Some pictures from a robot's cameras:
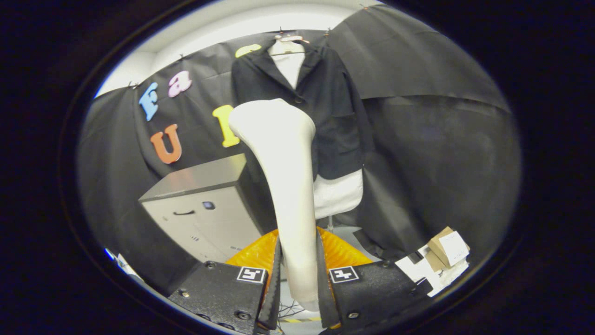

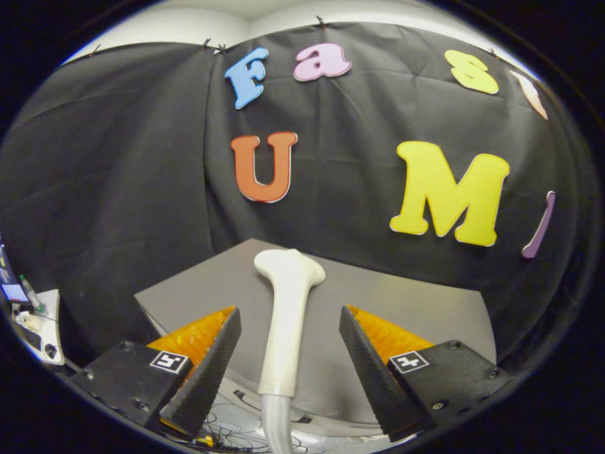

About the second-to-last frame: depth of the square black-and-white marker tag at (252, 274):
2.4 in.
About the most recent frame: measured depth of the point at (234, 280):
12.9 in.
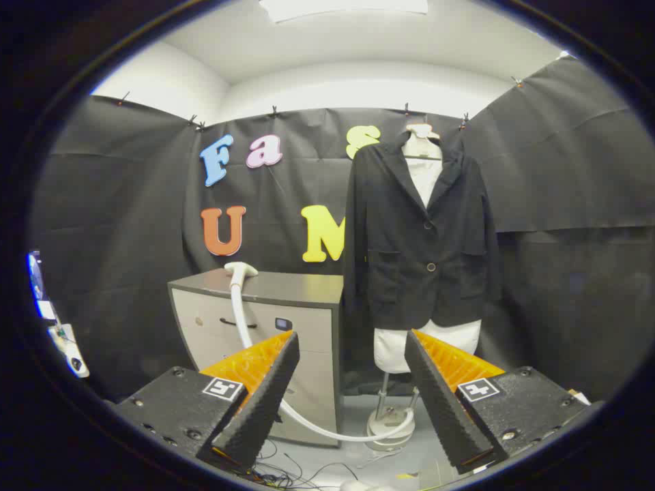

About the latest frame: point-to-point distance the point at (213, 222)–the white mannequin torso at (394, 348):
43.5 in.
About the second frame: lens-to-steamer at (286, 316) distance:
8.1 in.
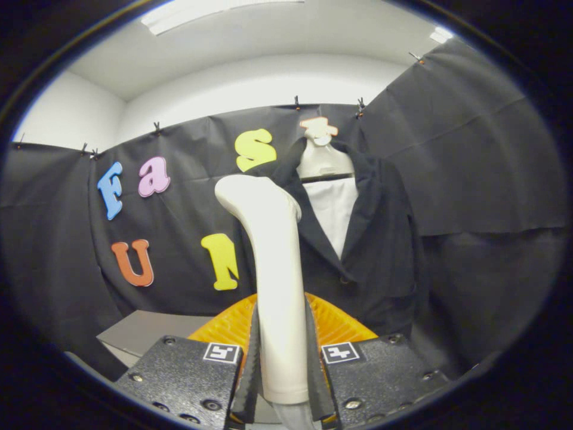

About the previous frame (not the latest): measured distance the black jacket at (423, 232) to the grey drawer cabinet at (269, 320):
18.7 in.
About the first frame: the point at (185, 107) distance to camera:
27.0 in.
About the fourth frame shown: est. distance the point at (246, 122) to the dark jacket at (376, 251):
34.8 in.
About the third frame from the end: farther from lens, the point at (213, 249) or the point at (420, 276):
The point at (213, 249).
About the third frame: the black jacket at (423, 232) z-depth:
21.5 in.
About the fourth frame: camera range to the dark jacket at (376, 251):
14.7 in.
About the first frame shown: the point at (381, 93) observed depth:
22.6 in.
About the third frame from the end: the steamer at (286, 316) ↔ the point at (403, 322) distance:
6.6 in.
